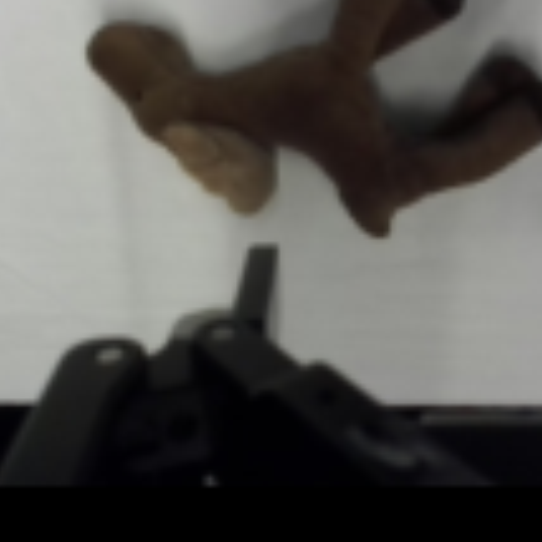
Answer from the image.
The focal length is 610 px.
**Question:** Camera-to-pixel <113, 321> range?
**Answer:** ~17.2 in

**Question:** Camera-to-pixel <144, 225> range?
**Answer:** ~15.6 in

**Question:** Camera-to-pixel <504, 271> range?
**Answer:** ~14.8 in

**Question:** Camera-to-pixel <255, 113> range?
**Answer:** ~11.6 in

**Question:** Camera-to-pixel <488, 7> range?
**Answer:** ~11.7 in

